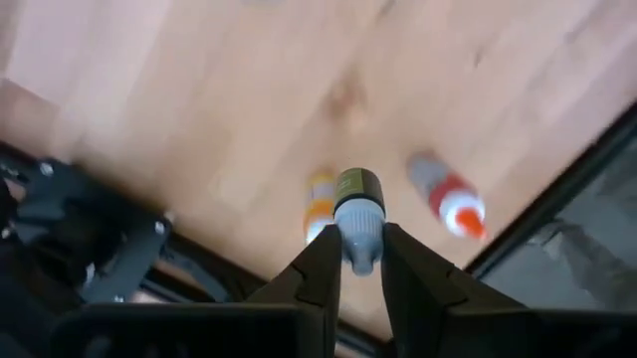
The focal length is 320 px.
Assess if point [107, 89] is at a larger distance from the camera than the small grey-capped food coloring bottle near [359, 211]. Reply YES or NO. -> YES.
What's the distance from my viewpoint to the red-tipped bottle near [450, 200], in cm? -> About 22.5 centimetres.
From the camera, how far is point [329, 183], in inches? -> About 12.0 inches.
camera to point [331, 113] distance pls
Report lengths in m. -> About 0.288 metres.
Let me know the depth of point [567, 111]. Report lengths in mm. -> About 292 millimetres.
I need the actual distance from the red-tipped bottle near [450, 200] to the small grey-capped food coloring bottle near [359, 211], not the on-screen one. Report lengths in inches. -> About 5.7 inches.
